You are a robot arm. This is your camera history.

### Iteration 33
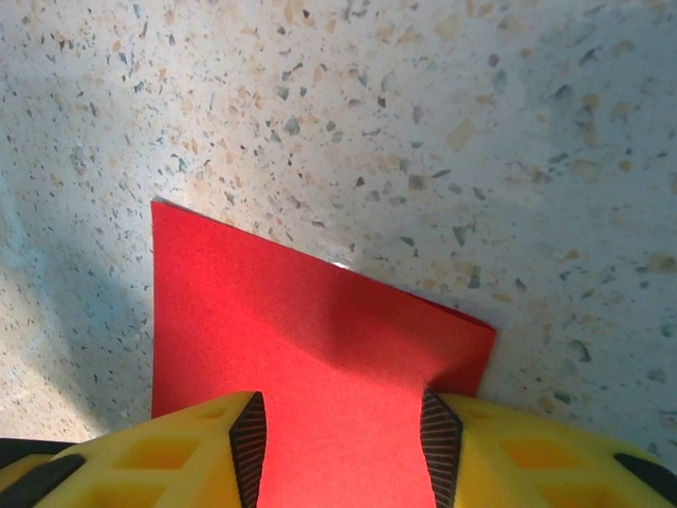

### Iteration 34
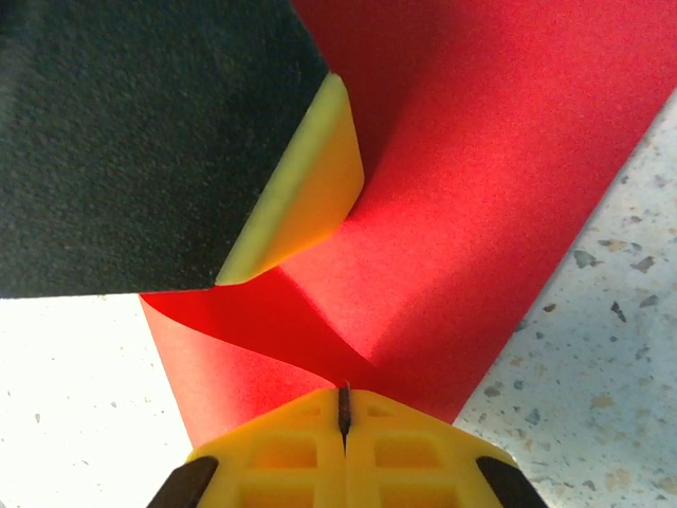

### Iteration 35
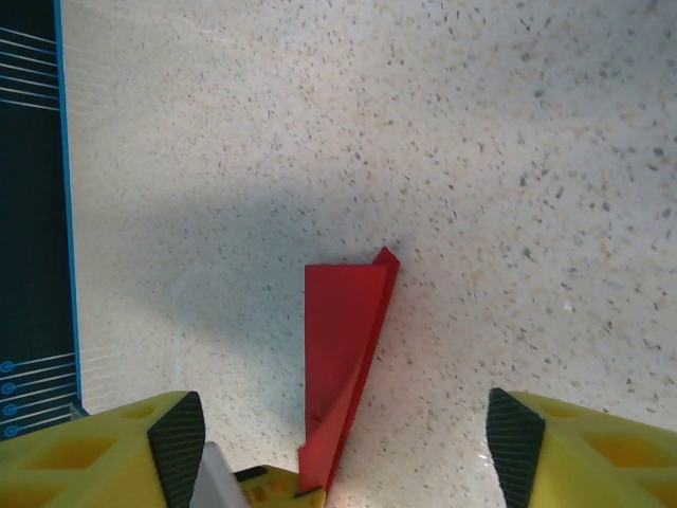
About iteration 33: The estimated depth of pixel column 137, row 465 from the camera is 0.068 m.
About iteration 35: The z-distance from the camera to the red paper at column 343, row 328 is 0.251 m.
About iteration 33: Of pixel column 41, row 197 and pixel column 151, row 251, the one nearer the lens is pixel column 151, row 251.
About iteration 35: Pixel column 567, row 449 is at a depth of 0.064 m.
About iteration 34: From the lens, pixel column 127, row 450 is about 0.148 m away.
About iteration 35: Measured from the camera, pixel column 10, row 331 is 0.677 m away.
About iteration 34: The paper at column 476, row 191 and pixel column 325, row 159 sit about 0.037 m from each other.
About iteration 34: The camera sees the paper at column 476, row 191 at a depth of 0.085 m.
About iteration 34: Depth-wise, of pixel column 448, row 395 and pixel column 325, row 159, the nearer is pixel column 325, row 159.
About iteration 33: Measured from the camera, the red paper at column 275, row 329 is 0.109 m away.
